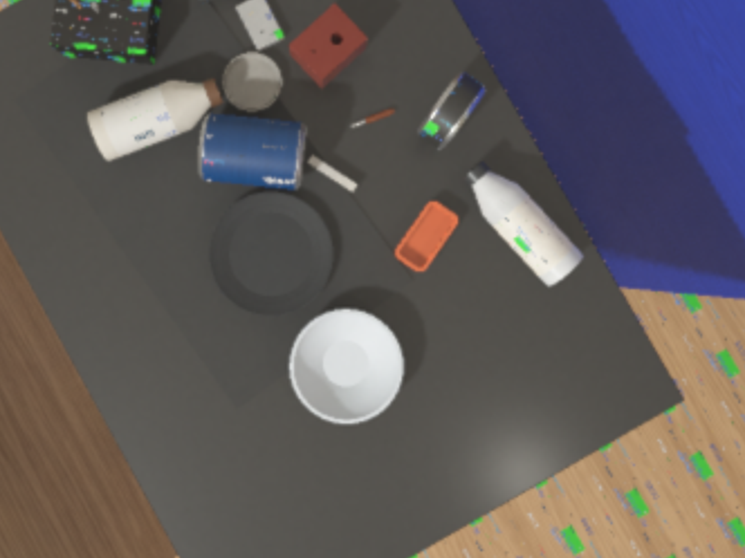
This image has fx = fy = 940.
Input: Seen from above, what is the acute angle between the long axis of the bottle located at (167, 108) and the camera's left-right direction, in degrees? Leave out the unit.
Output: 21
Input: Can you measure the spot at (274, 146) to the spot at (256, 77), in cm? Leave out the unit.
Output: 11.6
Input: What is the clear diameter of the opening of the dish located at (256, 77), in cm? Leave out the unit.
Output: 6.4
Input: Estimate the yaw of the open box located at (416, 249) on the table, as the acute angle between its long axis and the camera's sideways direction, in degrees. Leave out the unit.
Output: 55
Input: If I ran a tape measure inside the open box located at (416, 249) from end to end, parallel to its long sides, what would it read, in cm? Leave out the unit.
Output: 6.9
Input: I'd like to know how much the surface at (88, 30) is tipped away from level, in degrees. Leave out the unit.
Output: 0
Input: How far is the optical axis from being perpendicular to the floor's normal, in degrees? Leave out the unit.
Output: 87
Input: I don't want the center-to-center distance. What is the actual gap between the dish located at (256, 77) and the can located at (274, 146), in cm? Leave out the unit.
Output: 1.8
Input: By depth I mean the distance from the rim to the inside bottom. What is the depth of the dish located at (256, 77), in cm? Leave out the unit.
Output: 0.8
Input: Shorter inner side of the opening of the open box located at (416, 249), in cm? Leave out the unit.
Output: 3.2
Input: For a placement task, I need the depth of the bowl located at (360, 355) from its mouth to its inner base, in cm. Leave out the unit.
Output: 2.9
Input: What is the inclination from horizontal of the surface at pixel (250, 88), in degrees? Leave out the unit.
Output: 0
